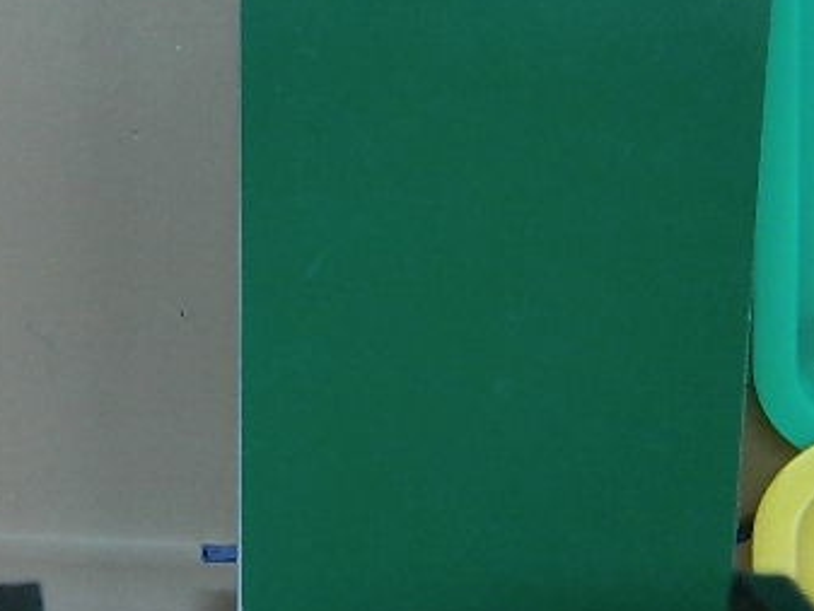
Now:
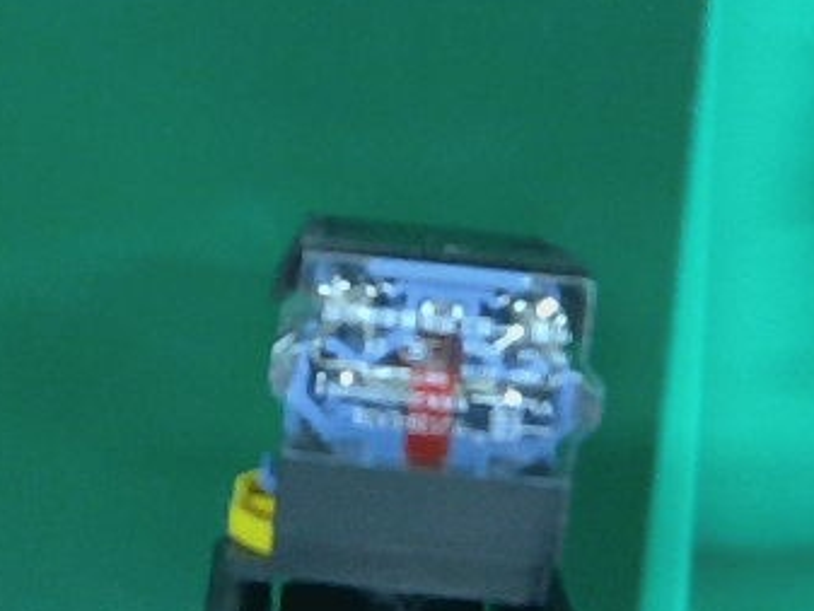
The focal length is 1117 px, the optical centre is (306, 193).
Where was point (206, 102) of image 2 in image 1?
out of view
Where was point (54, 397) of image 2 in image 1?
[418, 150]
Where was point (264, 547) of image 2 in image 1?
moved
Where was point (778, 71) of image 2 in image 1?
out of view
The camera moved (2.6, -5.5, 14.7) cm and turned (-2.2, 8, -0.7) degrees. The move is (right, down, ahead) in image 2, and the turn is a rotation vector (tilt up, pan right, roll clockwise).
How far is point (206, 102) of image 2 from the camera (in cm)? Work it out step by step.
In image 1: out of view, so can't triangulate
Depth ~ 16.2 cm
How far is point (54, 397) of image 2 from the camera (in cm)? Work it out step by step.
In image 1: (418, 150)
Lens distortion: small
Corrected for the turn = (418, 150) rotated by (2.2, -8, 0.7) degrees = (262, 108)
Disparity in y = 108 - 397 = -289 px
Pixels from centre = 108 - 193 = -85 px
Depth = (focal length * move down - pixels from centre * move ahead) / disparity = (1117 * (-5.5) - (-85) * 14.7) / (-289) = (-6143.5 - (-1249.5)) / (-289) = -4894 / (-289) = 16.9 cm
